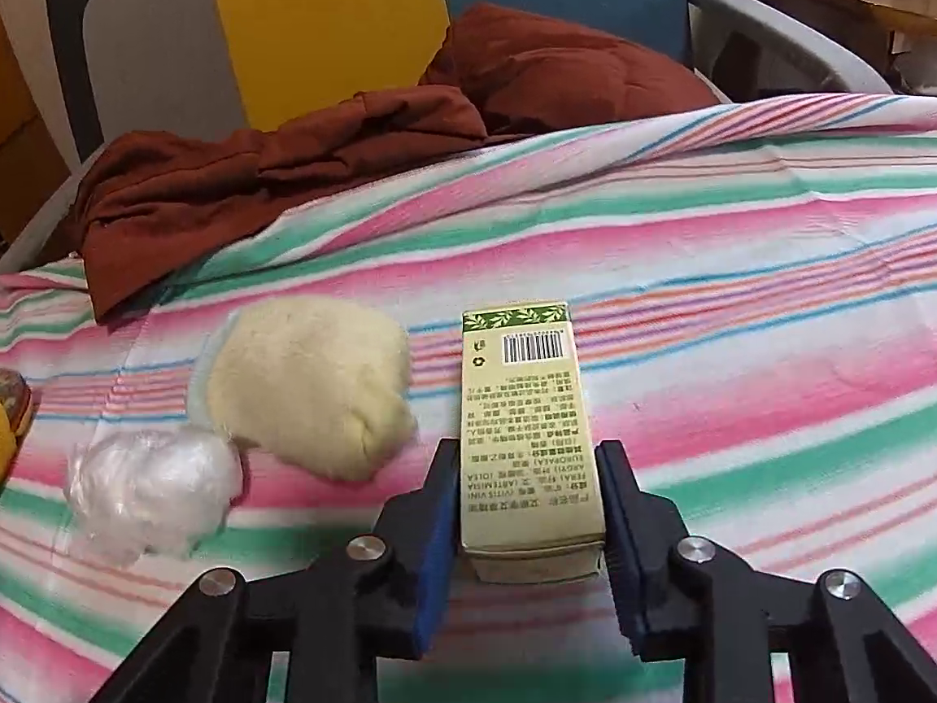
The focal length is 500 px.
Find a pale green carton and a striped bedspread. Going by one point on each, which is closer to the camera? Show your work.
Pale green carton: at (529, 444), depth ≈ 10.9 cm
Striped bedspread: at (824, 338), depth ≈ 15.5 cm
Compare the depths: 10.9 < 15.5
Closer: pale green carton
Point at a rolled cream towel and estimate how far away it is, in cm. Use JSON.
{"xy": [313, 382], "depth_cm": 12.9}
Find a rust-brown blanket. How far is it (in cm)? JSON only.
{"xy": [280, 158], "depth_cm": 23.1}
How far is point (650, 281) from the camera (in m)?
0.186
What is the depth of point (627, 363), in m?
0.163
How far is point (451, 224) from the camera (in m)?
0.227
